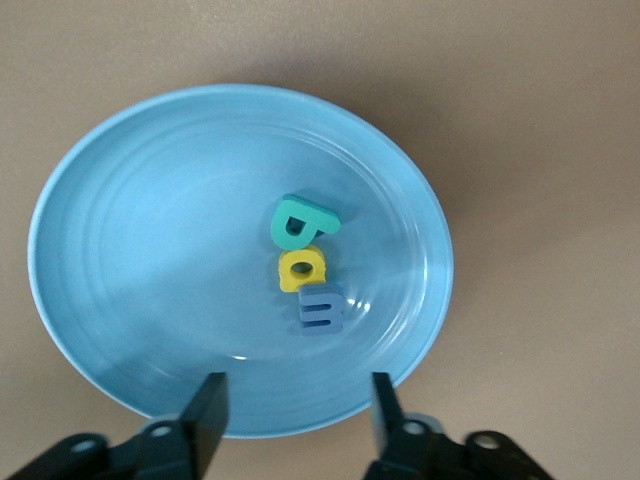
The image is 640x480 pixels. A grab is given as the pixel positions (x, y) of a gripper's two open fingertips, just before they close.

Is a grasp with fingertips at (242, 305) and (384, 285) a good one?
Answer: Yes

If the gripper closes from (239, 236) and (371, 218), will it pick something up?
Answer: Yes

